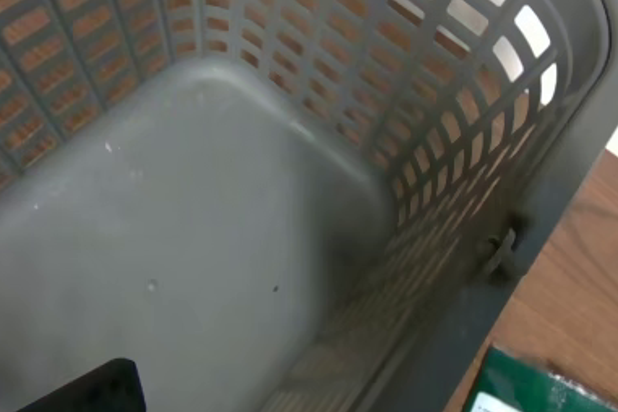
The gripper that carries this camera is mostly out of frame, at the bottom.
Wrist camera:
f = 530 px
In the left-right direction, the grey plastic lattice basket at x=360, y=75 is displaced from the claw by 2.0 cm to the left.
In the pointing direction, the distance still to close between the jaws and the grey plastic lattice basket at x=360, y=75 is 32.0 cm.
